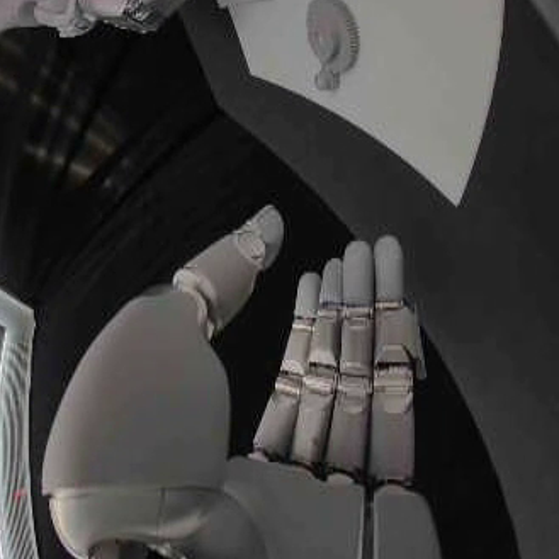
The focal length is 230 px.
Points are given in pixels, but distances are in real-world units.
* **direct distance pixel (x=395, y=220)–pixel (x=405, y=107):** 12.3 centimeters
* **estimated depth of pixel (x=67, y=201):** 109.0 centimeters
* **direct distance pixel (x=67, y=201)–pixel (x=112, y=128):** 51.1 centimeters
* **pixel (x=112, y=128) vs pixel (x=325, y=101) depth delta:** 79.8 centimeters
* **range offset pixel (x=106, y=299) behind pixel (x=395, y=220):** 77.1 centimeters
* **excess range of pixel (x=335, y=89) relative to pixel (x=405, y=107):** 6.0 centimeters
